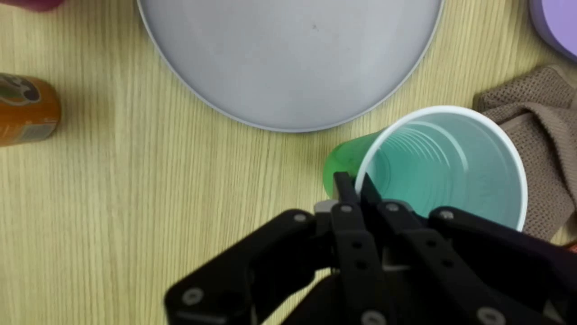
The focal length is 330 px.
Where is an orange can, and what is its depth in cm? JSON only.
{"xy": [29, 97], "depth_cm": 25.1}
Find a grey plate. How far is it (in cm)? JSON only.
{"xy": [293, 63], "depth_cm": 30.1}
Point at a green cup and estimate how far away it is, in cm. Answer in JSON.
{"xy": [439, 160], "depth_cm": 21.4}
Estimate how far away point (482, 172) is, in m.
0.18
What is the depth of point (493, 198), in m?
0.17
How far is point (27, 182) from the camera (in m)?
0.30
